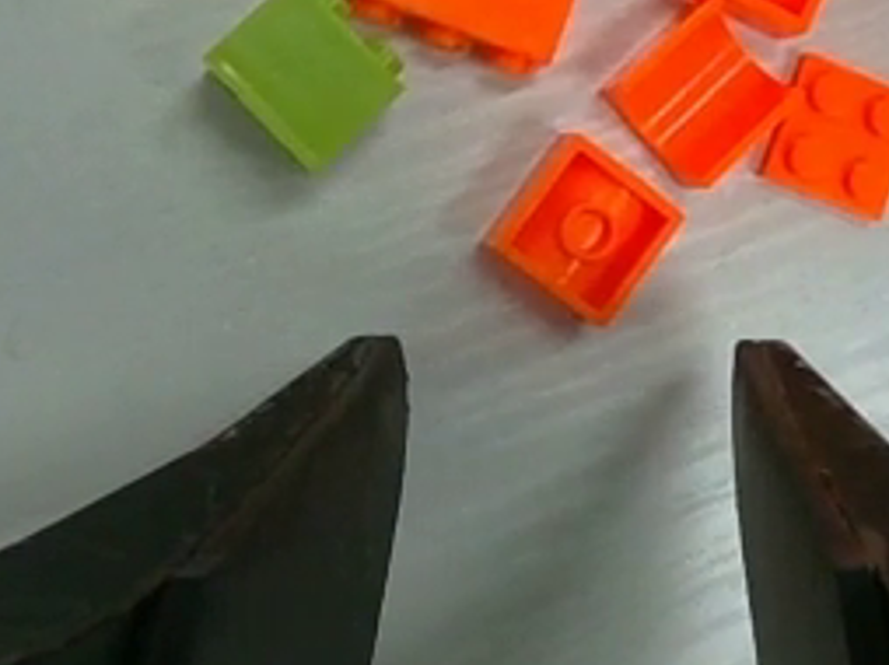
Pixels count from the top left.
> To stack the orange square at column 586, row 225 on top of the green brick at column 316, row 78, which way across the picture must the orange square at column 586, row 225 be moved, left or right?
left
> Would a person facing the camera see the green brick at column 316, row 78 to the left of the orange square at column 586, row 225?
no
